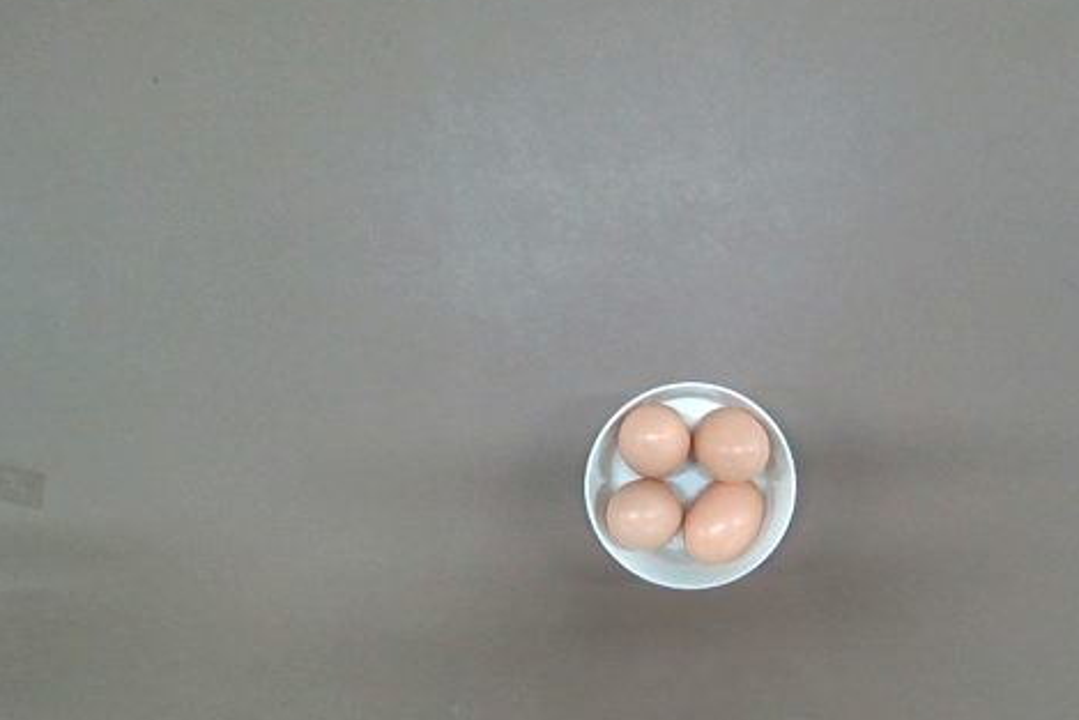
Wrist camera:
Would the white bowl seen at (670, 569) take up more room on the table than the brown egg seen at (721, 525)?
Yes
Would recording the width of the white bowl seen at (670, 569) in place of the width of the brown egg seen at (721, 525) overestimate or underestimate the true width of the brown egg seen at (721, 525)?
Overestimate
